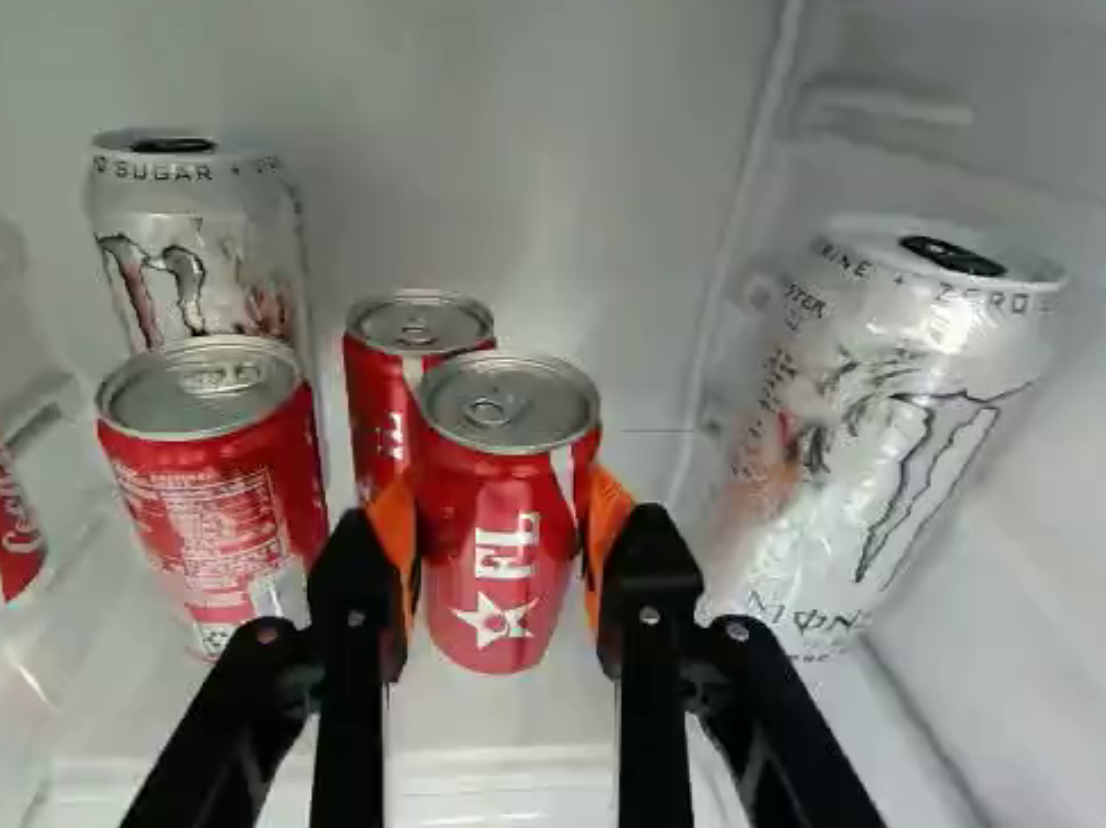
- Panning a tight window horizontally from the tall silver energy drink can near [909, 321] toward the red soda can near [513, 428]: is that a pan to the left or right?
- left
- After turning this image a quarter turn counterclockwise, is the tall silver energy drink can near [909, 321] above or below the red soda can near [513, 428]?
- above
